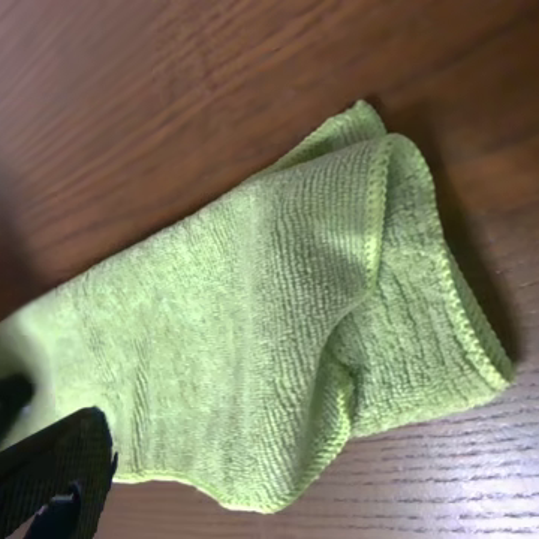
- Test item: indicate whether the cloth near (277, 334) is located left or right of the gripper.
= left
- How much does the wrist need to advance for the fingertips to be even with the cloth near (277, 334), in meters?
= 0.053
